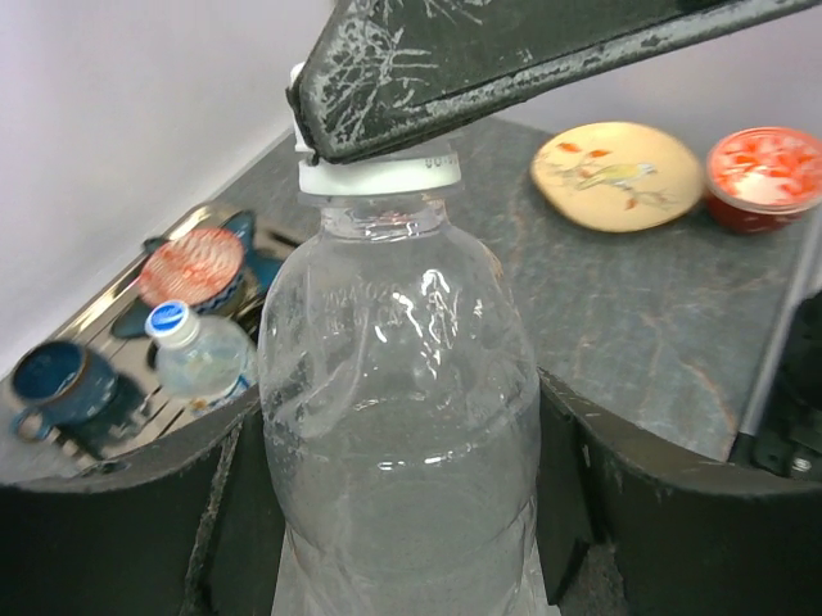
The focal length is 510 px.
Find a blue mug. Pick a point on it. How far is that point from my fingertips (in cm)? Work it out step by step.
Where the fingertips would meet: pixel (413, 372), depth ~ 14.9 cm
Blue mug: pixel (64, 384), depth ~ 53.8 cm
Ahead = object depth - fingertip depth = 53.8 - 14.9 = 38.9 cm
Right of the fingertips ~ -38.1 cm
Down from the fingertips ~ 6.2 cm
Straight-line distance = sqrt(ahead**2 + right**2 + down**2) = sqrt(38.9**2 + (-38.1)**2 + 6.2**2) = 54.8 cm
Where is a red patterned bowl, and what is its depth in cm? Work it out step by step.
Position in the image: (763, 170)
Edge pixels: (764, 127), (764, 231)
Apparent size = 231 - 127 = 104 px
Actual size ~ 12.0 cm
Distance from the camera = focal length * actual size / apparent size = 510 * 12.0 / 104 = 58.8 cm
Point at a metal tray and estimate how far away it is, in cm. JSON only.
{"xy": [144, 413], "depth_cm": 53.4}
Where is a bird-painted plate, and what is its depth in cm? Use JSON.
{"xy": [618, 176], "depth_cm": 64.3}
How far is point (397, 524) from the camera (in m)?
0.091
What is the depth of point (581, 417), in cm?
9.9
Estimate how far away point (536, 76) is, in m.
0.081
